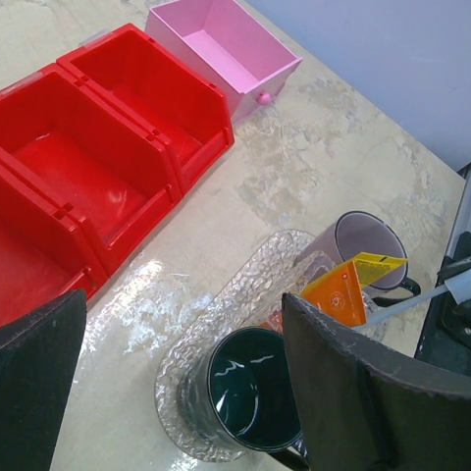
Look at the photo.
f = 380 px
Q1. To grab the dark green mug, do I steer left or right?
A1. right

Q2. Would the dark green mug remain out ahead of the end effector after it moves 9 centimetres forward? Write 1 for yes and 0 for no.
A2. 0

